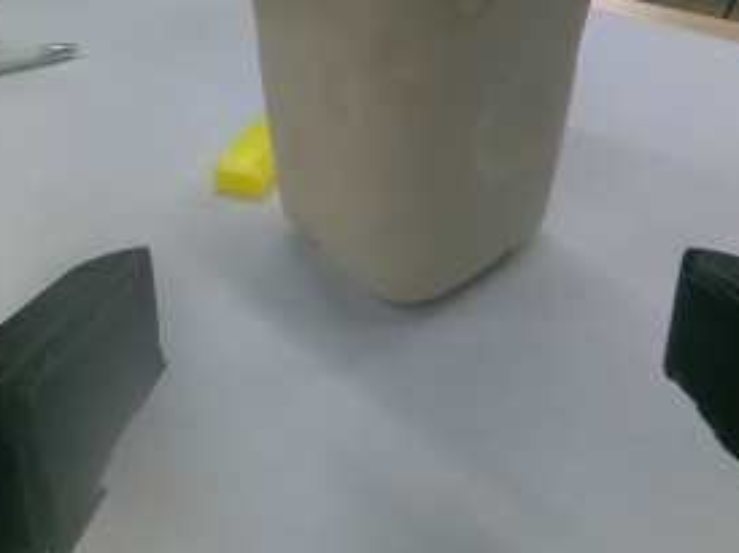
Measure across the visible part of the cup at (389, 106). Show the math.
Actual size ≈ 9.4 cm
Endpoints: (265, 106), (567, 106)
Apparent size = 567 − 265 = 302 px
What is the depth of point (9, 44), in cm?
40.8
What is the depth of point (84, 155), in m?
0.284
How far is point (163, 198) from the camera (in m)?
0.253
